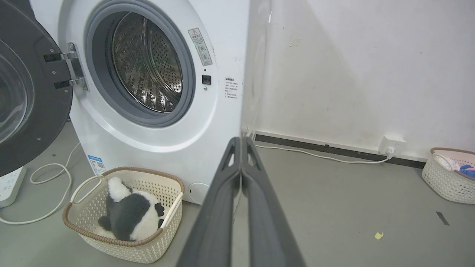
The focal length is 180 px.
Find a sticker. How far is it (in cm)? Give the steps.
Position in the image: (195, 34)
Opposite edges: (193, 29), (208, 64)
Size in pixels = sqrt((208 - 193)**2 + (64 - 29)**2) = 38 px
Real size ~ 8.1 cm
Depth = focal length * real size / size in pixels = 180 * 8.1 / 38 = 38.4 cm
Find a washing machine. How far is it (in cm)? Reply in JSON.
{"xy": [134, 95], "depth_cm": 62.4}
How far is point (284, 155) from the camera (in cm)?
98.4
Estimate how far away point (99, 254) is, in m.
0.515
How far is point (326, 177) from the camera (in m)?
0.853
